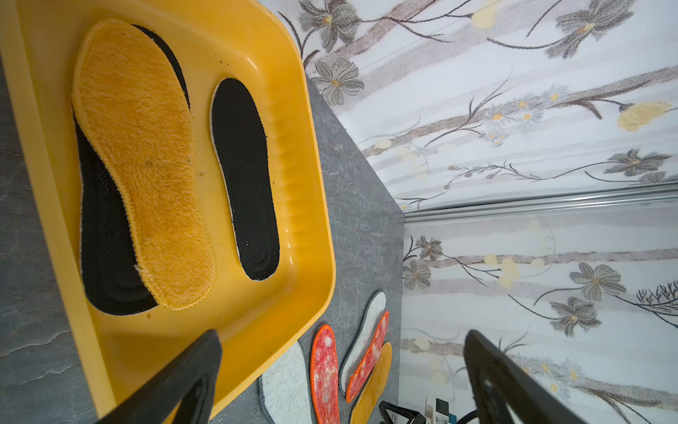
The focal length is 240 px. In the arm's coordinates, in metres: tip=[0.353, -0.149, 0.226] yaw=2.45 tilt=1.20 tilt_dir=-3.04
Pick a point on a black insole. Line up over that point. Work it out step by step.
Black insole: pixel (238, 136)
Where the gripper would land: (131, 312)
Offset right in the image ≈ 0.070 m
Offset up in the image ≈ 0.180 m
Image right, in the arm's axes = (cos(yaw), sin(yaw)) = (cos(2.45), sin(2.45)) = (-0.770, 0.638)
Image up, in the arm's axes = (-sin(yaw), cos(yaw)) = (-0.638, -0.770)
Move = offset right × image right + offset up × image up = 0.070 × (-0.770, 0.638) + 0.180 × (-0.638, -0.770) = (-0.169, -0.094) m
Goal = tip + move = (0.353, -0.149) + (-0.169, -0.094) = (0.184, -0.243) m
Distance to move = √((-0.169)² + (-0.094)²) = 0.193 m
Lined up already (within 0.02 m)? 0.193 ≥ 0.02, so no
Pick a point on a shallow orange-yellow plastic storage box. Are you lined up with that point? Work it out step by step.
Shallow orange-yellow plastic storage box: pixel (227, 39)
Where the gripper would land: (131, 312)
Offset right in the image ≈ 0.034 m
Offset up in the image ≈ 0.279 m
Image right, in the arm's axes = (cos(yaw), sin(yaw)) = (cos(2.45), sin(2.45)) = (-0.770, 0.638)
Image up, in the arm's axes = (-sin(yaw), cos(yaw)) = (-0.638, -0.770)
Move = offset right × image right + offset up × image up = 0.034 × (-0.770, 0.638) + 0.279 × (-0.638, -0.770) = (-0.204, -0.193) m
Goal = tip + move = (0.353, -0.149) + (-0.204, -0.193) = (0.149, -0.342) m
Distance to move = √((-0.204)² + (-0.193)²) = 0.281 m
Lined up (within 0.02 m)? 0.281 ≥ 0.02, so no
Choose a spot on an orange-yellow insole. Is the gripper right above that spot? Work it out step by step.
Orange-yellow insole: pixel (130, 108)
Where the gripper would land: (131, 312)
Offset right in the image ≈ -0.032 m
Offset up in the image ≈ 0.148 m
Image right, in the arm's axes = (cos(yaw), sin(yaw)) = (cos(2.45), sin(2.45)) = (-0.770, 0.638)
Image up, in the arm's axes = (-sin(yaw), cos(yaw)) = (-0.638, -0.770)
Move = offset right × image right + offset up × image up = -0.032 × (-0.770, 0.638) + 0.148 × (-0.638, -0.770) = (-0.070, -0.134) m
Goal = tip + move = (0.353, -0.149) + (-0.070, -0.134) = (0.283, -0.283) m
Distance to move = √((-0.070)² + (-0.134)²) = 0.151 m
Lined up (within 0.02 m)? 0.151 ≥ 0.02, so no
